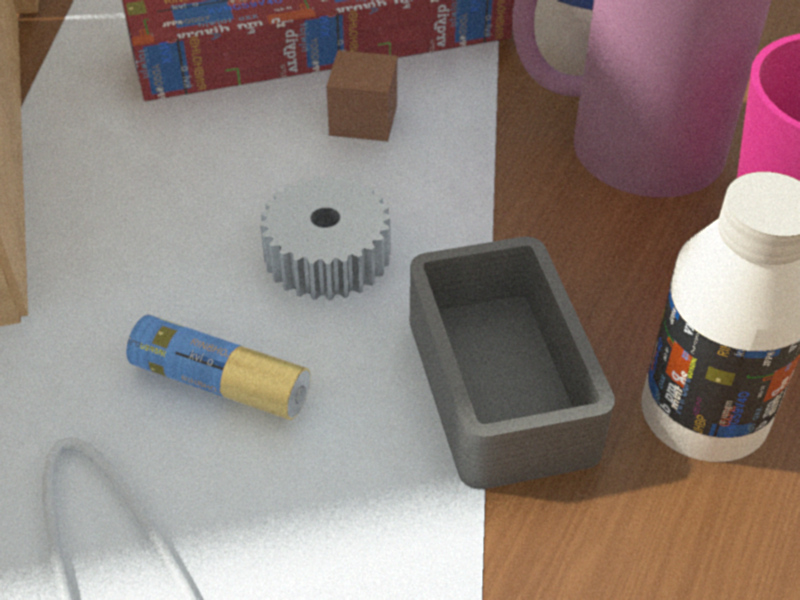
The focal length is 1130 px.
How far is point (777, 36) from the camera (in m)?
0.613
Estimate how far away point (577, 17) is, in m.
0.563
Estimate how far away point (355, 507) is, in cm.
40.9
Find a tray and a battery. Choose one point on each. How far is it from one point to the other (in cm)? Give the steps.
Tray: at (507, 363), depth: about 45.1 cm
Battery: at (218, 366), depth: about 42.8 cm
Offset across the image: about 11.1 cm
Depth offset = 45.1 - 42.8 = 2.3 cm
Distance = sqrt(offset across the image^2 + depth offset^2) = sqrt(11.1^2 + 2.3^2) = 11.3 cm
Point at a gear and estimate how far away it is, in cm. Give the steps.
Position in the image: (326, 237)
Edge pixels: (261, 237), (390, 237)
Apparent span = 390 - 261 = 129 px
True span: about 5.4 cm
Depth = focal length * true span / apparent span = 1130 * 5.4 / 129 = 47.3 cm
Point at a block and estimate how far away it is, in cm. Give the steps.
Position in the image: (362, 95)
Edge pixels: (357, 138), (365, 53)
Apparent span = sqrt((365 - 357)^2 + (138 - 53)^2) = 85 px
True span: about 4.1 cm
Depth = focal length * true span / apparent span = 1130 * 4.1 / 85 = 54.5 cm
